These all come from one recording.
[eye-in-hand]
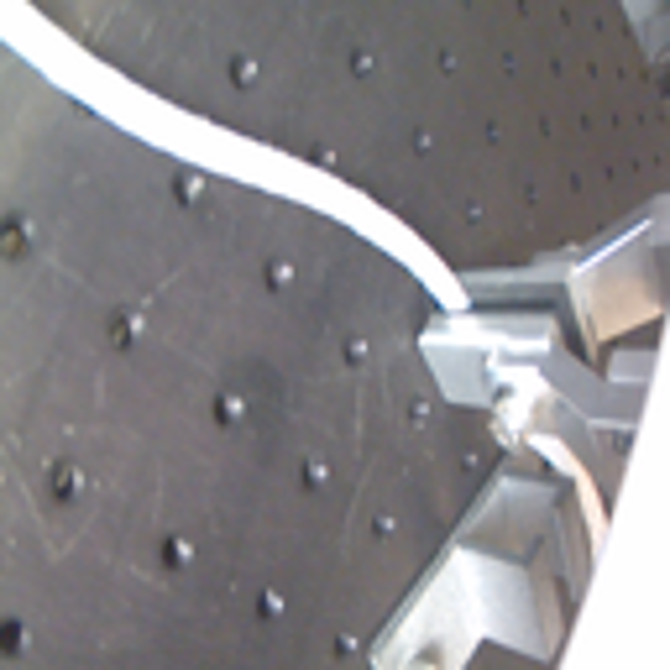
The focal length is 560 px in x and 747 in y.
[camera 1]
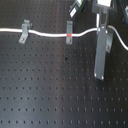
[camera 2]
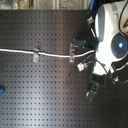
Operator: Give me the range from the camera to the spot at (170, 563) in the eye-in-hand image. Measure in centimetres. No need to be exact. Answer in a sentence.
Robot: The estimated depth of the spot at (170, 563) in the eye-in-hand image from the camera is 11 centimetres.
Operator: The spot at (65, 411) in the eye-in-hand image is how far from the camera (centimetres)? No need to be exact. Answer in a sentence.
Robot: Seen from the camera, the spot at (65, 411) in the eye-in-hand image lies at a depth of 10 centimetres.
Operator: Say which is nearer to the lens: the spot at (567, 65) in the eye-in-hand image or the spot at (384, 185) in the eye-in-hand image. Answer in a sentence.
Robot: Comparing how far the spot at (567, 65) in the eye-in-hand image and the spot at (384, 185) in the eye-in-hand image are from the camera, the nearer is the spot at (384, 185) in the eye-in-hand image.
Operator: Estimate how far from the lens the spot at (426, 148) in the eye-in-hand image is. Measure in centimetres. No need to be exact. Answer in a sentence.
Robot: The spot at (426, 148) in the eye-in-hand image is at a depth of 16 centimetres.
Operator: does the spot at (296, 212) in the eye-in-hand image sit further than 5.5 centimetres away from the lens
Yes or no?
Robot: Yes
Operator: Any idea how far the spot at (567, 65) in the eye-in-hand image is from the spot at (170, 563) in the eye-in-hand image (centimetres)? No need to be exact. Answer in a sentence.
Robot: The spot at (170, 563) in the eye-in-hand image lies at a distance from the spot at (567, 65) in the eye-in-hand image of about 20 centimetres.
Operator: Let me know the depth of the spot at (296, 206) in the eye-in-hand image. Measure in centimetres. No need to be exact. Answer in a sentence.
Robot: Along the camera's viewing axis, the spot at (296, 206) in the eye-in-hand image is 13 centimetres out.
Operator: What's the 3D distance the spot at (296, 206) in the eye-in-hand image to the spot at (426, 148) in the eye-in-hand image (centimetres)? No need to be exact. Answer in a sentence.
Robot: Measured in 3D, the distance from the spot at (296, 206) in the eye-in-hand image to the spot at (426, 148) in the eye-in-hand image is 5 centimetres.
